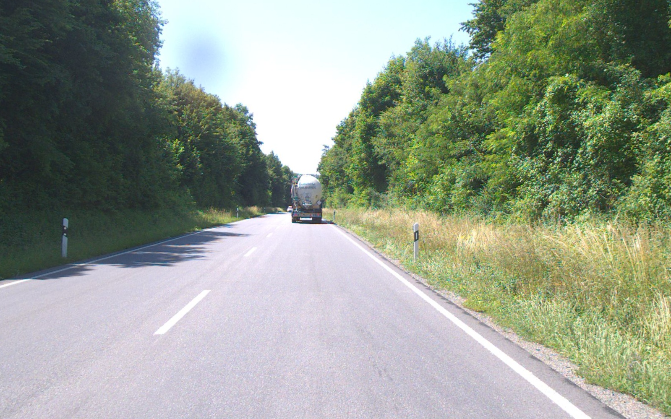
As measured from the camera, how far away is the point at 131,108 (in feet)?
129

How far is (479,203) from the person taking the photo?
28113 mm

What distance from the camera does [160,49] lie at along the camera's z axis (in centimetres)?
3668

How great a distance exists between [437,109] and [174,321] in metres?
29.3

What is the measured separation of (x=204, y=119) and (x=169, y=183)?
19281mm

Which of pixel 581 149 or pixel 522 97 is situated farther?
pixel 522 97

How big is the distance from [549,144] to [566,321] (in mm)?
13773

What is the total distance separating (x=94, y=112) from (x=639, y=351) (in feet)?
108

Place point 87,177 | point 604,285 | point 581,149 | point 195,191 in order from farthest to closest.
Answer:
point 195,191 → point 87,177 → point 581,149 → point 604,285

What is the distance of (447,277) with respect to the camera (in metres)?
14.4

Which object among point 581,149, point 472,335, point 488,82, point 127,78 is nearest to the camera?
point 472,335

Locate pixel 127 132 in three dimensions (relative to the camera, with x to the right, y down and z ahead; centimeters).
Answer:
(-1291, -454, 4176)

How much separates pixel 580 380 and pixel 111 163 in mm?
30353

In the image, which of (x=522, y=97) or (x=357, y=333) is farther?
(x=522, y=97)

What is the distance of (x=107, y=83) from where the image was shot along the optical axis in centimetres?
3128

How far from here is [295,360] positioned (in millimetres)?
6662

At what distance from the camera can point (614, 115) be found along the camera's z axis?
56.8ft

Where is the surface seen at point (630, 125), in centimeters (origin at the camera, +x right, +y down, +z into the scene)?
(748, -204, 1728)

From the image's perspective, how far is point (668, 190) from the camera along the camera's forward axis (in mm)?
14473

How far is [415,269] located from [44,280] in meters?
8.58

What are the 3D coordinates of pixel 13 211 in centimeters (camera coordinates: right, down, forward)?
(-1197, 8, 2502)

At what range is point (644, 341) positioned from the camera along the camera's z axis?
7.47 m

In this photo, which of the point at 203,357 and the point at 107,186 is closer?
the point at 203,357
